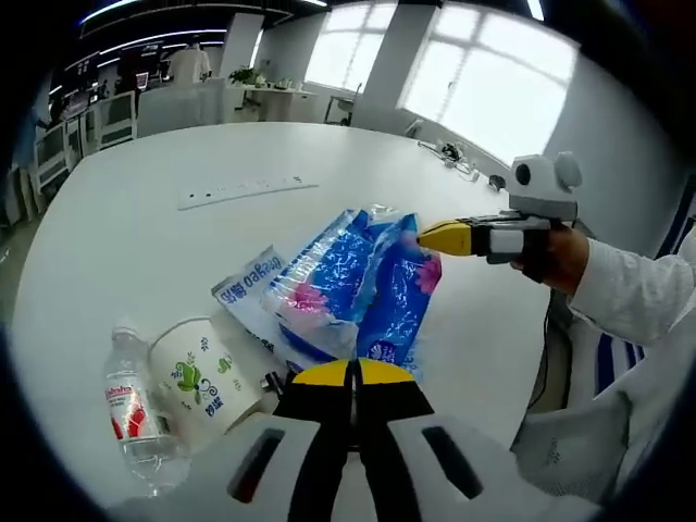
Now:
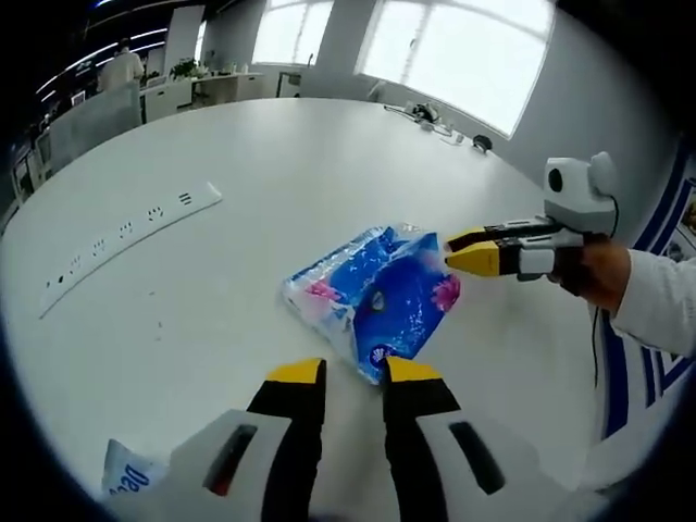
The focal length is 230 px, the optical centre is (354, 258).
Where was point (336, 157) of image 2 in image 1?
[379, 177]
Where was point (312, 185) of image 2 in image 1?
[366, 189]
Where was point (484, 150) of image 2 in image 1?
[498, 188]
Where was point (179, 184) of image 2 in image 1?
[290, 171]
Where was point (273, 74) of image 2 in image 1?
[324, 96]
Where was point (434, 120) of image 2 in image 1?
[459, 158]
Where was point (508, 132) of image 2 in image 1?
hidden
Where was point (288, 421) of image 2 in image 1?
on the gripper
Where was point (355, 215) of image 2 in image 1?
[387, 206]
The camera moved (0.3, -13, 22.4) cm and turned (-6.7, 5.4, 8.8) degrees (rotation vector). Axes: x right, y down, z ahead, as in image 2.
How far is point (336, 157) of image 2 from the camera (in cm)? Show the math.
In image 1: (379, 177)
Lens distortion: too large to triangulate
Depth by eye ≈ 37.0 cm
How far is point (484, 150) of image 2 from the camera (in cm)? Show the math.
In image 1: (498, 188)
Lens distortion: too large to triangulate
Depth by eye ≈ 106.0 cm
